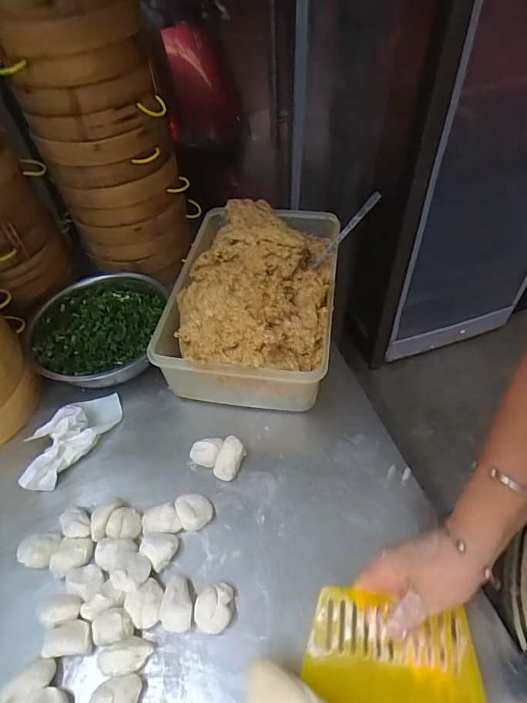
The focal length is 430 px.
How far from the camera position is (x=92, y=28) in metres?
0.461

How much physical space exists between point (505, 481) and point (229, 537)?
0.271 metres

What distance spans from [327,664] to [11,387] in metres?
0.453

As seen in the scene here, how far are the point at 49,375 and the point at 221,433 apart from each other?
0.734 ft

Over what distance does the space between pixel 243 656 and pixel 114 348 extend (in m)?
0.381

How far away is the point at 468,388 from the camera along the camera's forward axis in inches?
57.89

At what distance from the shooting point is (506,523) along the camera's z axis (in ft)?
1.096

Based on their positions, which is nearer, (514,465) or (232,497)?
(514,465)

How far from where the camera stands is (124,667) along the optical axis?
15.00 inches

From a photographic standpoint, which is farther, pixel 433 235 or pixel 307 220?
pixel 433 235

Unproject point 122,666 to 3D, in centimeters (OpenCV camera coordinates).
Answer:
(-12.4, 27.7, 38.0)

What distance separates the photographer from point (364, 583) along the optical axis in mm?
362

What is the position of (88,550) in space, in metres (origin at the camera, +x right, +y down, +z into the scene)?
(-0.181, 0.206, 0.446)

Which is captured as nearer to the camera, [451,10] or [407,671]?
[407,671]

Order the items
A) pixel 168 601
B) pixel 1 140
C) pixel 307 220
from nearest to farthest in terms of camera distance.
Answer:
pixel 168 601, pixel 1 140, pixel 307 220

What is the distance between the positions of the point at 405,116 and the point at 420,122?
4.4 centimetres

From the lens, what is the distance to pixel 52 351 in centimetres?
56.6

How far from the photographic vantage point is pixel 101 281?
64.6cm

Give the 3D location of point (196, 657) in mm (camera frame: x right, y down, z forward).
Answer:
(-62, 280, 397)

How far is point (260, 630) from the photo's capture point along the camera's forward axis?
40.5cm

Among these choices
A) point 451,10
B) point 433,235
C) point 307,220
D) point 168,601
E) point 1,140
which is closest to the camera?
point 168,601

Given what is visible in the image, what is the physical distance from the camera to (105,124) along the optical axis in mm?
523
